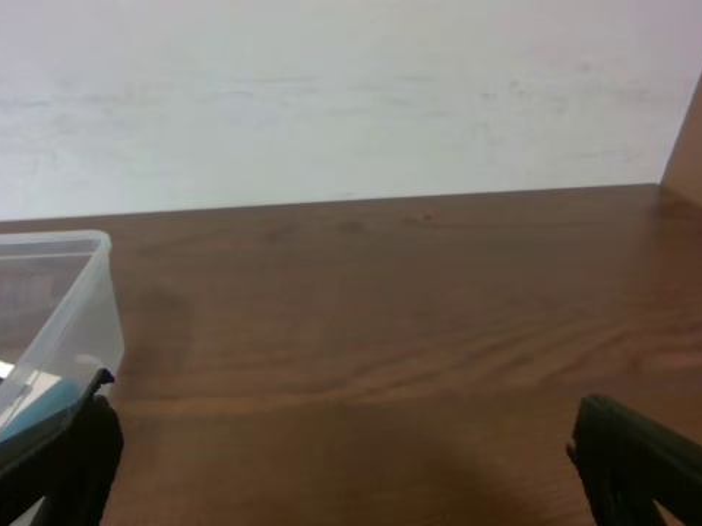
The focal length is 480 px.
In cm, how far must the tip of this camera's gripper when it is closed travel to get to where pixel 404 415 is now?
23.5

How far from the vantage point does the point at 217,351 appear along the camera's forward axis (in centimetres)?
37.2

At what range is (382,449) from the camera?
0.966 feet

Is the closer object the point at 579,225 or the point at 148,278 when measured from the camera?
the point at 148,278

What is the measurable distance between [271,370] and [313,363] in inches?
1.27

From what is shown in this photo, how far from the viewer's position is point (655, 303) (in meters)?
0.43

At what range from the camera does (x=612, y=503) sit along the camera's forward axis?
85 millimetres

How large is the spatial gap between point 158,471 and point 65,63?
1.454ft

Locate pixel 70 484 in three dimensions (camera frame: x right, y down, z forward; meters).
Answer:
(-0.049, 0.039, 0.081)

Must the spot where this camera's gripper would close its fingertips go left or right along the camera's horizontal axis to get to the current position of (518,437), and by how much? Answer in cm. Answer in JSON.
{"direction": "right", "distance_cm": 10.8}

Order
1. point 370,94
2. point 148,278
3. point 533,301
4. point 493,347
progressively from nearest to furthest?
1. point 493,347
2. point 533,301
3. point 148,278
4. point 370,94

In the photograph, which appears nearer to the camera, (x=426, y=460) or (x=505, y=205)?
(x=426, y=460)

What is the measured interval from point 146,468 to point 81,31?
445 millimetres

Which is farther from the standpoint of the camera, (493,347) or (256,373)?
(493,347)

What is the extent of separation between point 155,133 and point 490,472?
1.614ft

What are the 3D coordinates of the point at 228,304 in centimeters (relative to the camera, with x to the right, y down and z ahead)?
(-11.0, 3.8, 42.7)

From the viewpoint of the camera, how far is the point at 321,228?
0.56m

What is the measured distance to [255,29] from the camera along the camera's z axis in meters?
0.51

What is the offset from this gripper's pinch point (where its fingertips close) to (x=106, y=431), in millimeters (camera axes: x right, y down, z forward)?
(-46, -2, -4)

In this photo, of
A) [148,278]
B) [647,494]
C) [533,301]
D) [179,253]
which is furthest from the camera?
[179,253]

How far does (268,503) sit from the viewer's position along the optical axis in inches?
10.36

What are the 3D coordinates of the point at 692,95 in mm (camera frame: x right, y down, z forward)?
(445, -218, 620)

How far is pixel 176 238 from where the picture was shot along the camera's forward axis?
0.54 meters

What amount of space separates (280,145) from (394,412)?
37.2cm

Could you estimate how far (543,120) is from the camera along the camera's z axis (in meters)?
0.61

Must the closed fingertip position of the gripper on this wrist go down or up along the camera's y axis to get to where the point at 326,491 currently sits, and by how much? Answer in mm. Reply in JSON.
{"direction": "down", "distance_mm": 96}

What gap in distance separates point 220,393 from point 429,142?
412mm
